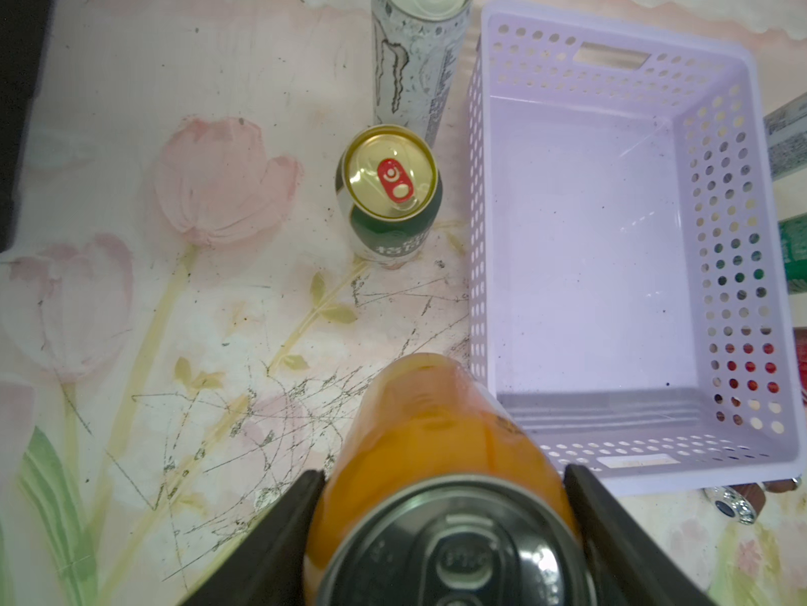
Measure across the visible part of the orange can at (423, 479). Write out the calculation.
True span: about 5.1 cm
Edge pixels: (328, 479), (560, 479)
Apparent span = 560 - 328 = 232 px
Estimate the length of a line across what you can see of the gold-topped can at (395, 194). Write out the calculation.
True span: about 5.9 cm
Edge pixels: (341, 210), (441, 181)
Apparent span = sqrt((441 - 341)^2 + (210 - 181)^2) = 104 px
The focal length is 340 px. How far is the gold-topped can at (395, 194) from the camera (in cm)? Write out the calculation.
Depth = focal length * true span / apparent span = 340 * 5.9 / 104 = 19.3 cm
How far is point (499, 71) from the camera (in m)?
0.313
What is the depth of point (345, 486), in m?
0.070
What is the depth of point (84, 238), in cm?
26.2
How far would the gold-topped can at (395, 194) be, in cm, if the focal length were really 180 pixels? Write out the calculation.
Depth = focal length * true span / apparent span = 180 * 5.9 / 104 = 10.2 cm
